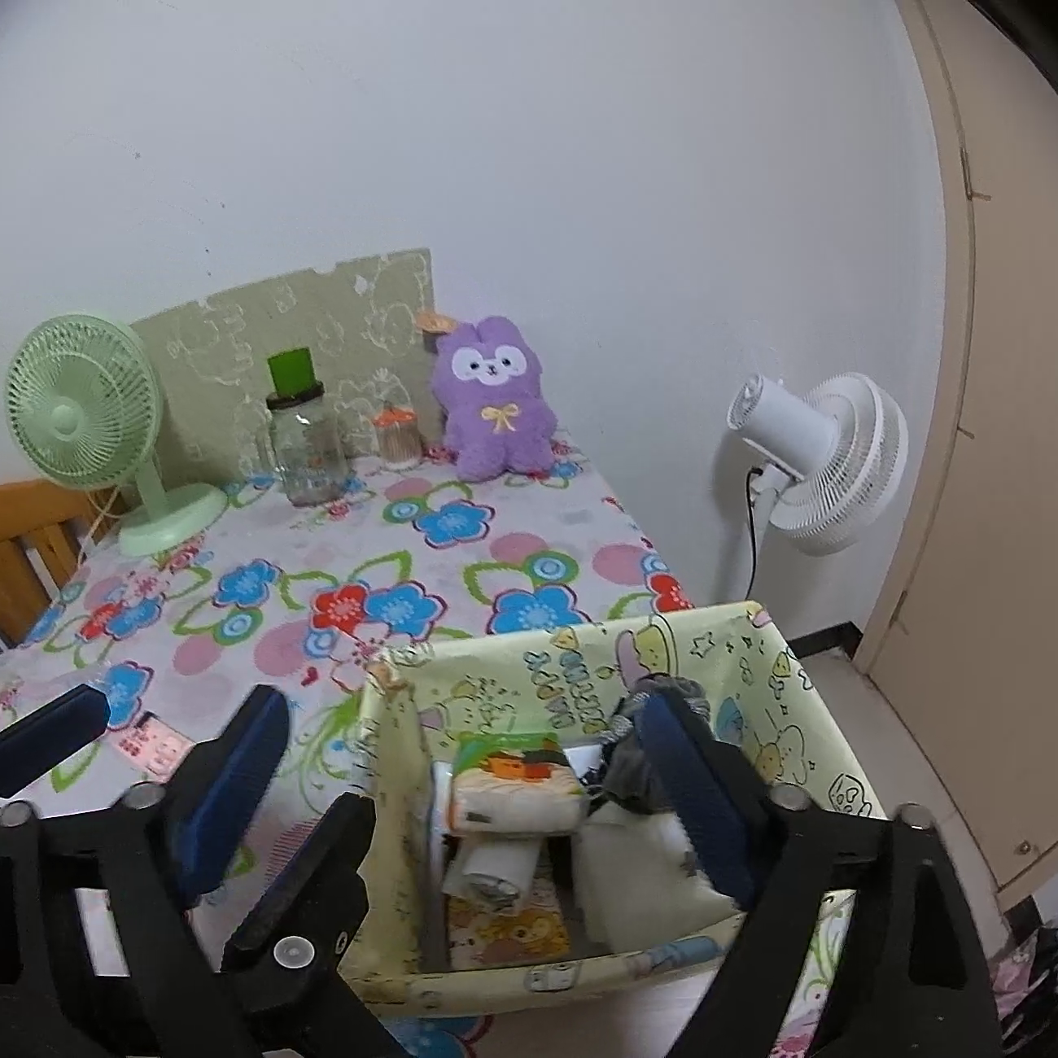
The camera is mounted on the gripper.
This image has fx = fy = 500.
Put a dot at the midpoint of the mint green desk fan at (82,398) and the green lid at (290,369): is the green lid at (290,369) to the dot's right or left? right
If a divider were set up midway between the green lid at (290,369) and the white fan at (837,446), which compartment would the green lid at (290,369) end up in, from the camera's view: right or left? left
From the camera's view, which side of the white fan at (837,446) should you push, right or left, to slide it toward the mint green desk fan at (82,398)? right
